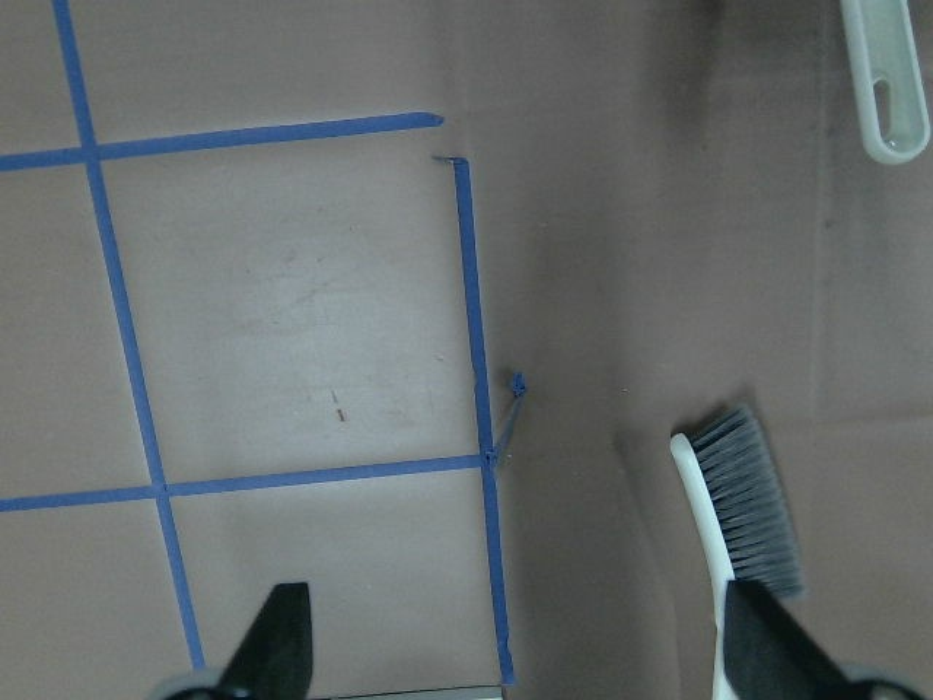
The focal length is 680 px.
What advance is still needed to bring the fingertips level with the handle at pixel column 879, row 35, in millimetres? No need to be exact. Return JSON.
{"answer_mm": 245}
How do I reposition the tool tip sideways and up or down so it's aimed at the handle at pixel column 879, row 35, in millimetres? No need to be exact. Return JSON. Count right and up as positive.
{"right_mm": 216, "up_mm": 210}
